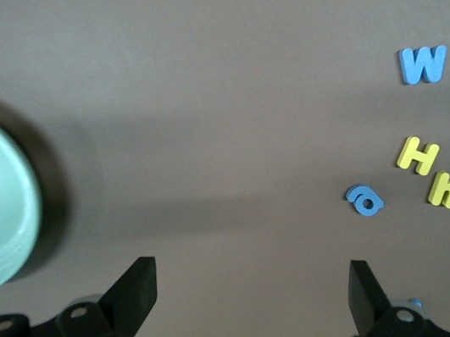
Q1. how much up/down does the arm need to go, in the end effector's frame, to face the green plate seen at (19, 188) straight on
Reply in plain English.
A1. According to the wrist camera, the green plate seen at (19, 188) sits relative to the claw's center line at 1.5 centimeters up.

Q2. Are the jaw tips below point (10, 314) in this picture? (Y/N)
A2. N.

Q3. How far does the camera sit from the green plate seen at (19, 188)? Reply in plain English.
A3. The z-distance from the camera to the green plate seen at (19, 188) is 30.6 centimeters.

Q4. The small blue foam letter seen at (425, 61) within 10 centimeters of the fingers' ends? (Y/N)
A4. N

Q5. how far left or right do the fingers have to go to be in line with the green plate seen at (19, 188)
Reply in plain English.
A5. The side-to-side move that centers the gripper on the green plate seen at (19, 188) is 22.9 centimeters left.

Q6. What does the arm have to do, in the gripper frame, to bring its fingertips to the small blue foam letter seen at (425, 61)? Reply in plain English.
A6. In the end effector's frame, the offset from the fingertips to the small blue foam letter seen at (425, 61) is 14.4 centimeters right, 13.1 centimeters up and 13.7 centimeters forward.

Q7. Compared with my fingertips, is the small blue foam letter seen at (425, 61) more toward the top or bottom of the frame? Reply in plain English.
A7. The small blue foam letter seen at (425, 61) is nearer the top of the frame than the fingertips.

